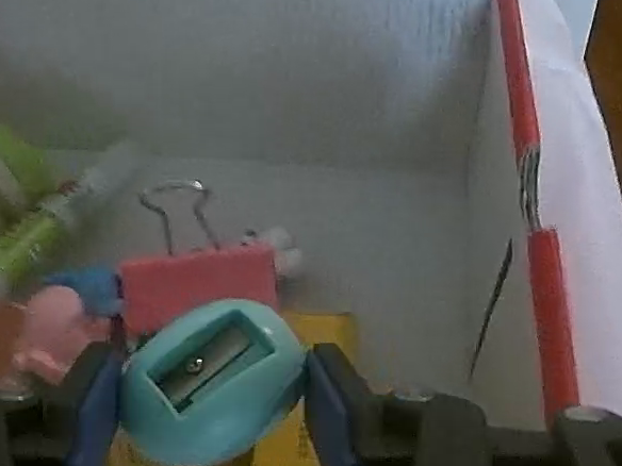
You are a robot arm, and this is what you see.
With pixel x increasing to the right, is the image centre's x minus the green lid's x-coordinate positive or negative?
Positive.
Suppose the image is cut in two down the middle and only the left piece is saved. Is the green lid in the saved piece?
Yes.
